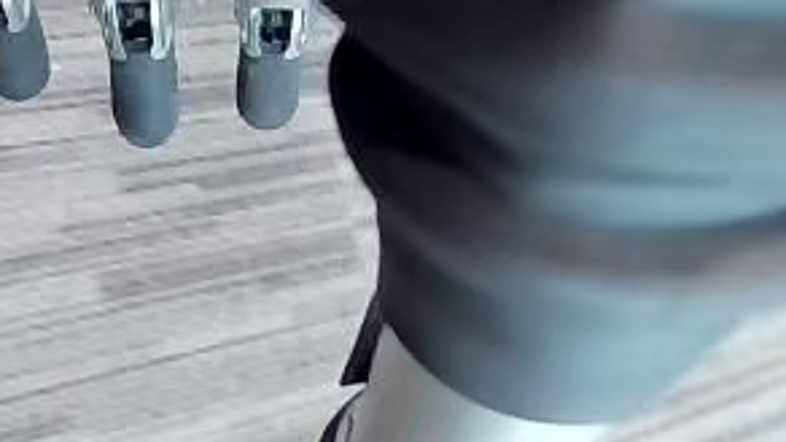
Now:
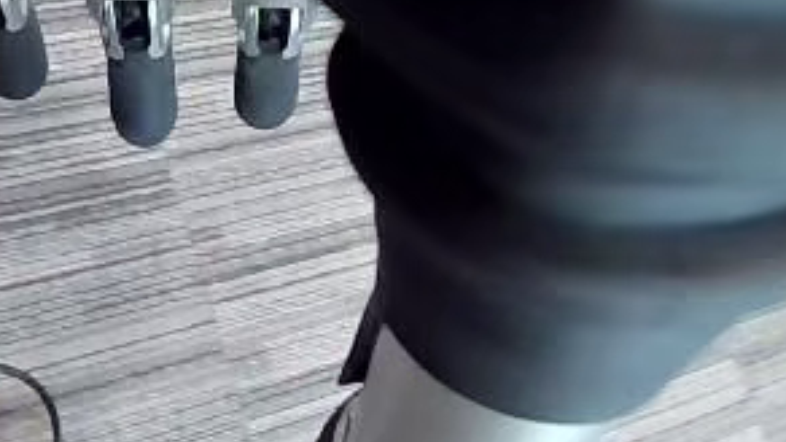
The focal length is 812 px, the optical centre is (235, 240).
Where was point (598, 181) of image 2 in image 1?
on the gripper
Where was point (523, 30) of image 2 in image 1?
on the gripper
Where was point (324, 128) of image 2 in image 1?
hidden
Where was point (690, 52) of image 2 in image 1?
on the gripper
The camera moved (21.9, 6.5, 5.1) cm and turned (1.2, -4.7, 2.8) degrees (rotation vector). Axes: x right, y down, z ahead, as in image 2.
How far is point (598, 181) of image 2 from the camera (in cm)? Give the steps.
Match in image 1: it moves with the camera, so can't triangulate
Depth ~ 7.4 cm
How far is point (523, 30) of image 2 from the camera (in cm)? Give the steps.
Match in image 1: it moves with the camera, so can't triangulate
Depth ~ 6.5 cm
